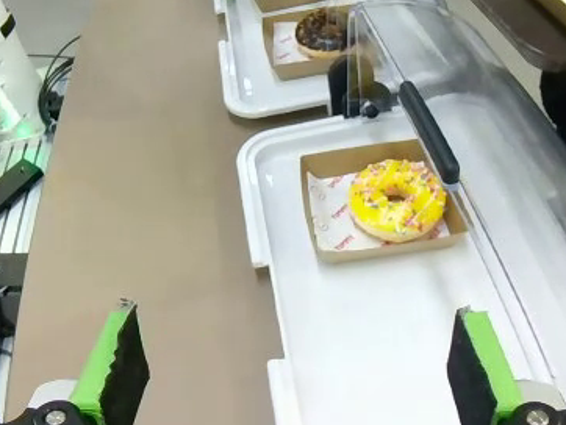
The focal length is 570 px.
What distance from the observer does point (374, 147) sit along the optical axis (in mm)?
584

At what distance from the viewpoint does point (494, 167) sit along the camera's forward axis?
34.9 centimetres

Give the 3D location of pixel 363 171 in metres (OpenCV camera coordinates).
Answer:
(0.082, -0.042, 0.572)

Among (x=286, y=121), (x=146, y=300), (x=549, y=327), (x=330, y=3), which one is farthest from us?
(x=330, y=3)

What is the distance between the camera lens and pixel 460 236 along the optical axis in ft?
1.654

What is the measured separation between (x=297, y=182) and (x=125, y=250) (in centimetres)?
19.6

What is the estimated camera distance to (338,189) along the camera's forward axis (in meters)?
0.583

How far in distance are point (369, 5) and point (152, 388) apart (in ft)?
1.284

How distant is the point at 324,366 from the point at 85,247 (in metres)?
0.294

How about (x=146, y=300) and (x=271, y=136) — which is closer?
(x=146, y=300)

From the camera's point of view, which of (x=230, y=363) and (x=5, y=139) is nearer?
(x=230, y=363)

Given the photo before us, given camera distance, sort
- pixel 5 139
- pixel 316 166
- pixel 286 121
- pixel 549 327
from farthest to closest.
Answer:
pixel 5 139
pixel 286 121
pixel 316 166
pixel 549 327

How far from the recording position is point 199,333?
0.509m

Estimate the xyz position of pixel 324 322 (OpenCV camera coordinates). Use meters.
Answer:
(0.036, 0.096, 0.489)

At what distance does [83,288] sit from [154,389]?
144mm

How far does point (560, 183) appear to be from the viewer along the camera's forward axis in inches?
14.32

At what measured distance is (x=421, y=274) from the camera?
0.508 metres

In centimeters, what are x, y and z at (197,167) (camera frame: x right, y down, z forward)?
(-9.9, -5.1, 65.1)

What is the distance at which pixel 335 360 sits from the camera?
0.466 metres

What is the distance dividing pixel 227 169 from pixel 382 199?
19.2 cm

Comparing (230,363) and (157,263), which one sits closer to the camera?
(230,363)

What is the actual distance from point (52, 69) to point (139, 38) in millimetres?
328

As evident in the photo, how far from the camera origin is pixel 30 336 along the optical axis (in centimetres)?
52.4
